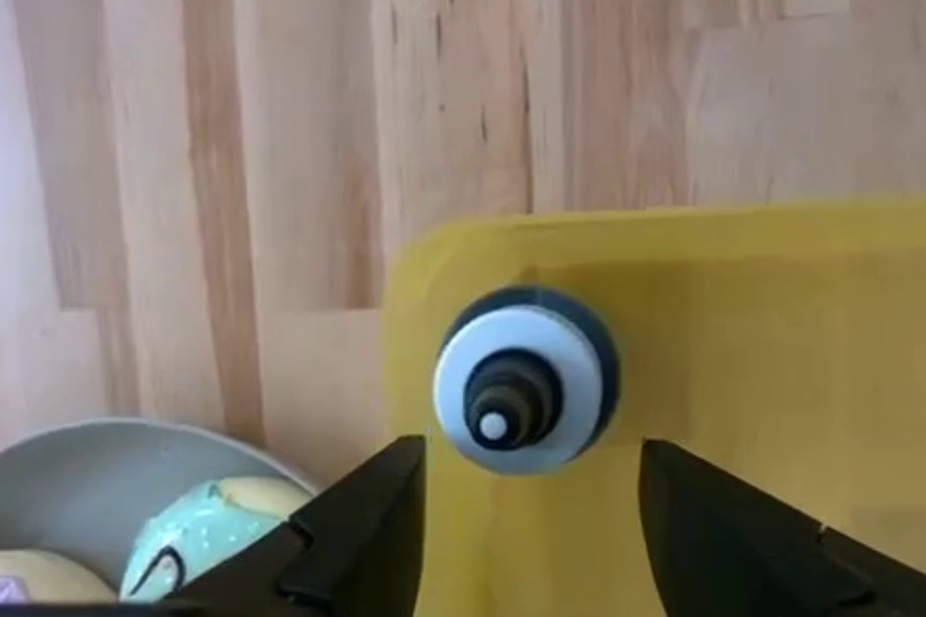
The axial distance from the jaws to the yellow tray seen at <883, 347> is 7.9 centimeters.
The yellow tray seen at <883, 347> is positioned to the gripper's right.
